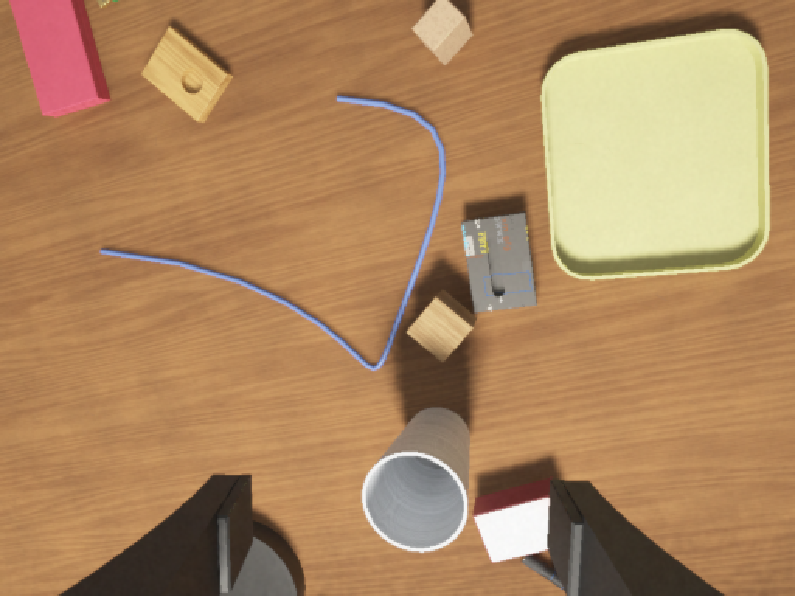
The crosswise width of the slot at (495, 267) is 0.01 meters.
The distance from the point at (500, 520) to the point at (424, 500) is 0.06 meters.
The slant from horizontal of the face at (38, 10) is 0 degrees.
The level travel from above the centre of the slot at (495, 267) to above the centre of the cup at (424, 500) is 0.15 meters.
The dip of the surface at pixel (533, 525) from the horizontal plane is 0 degrees.
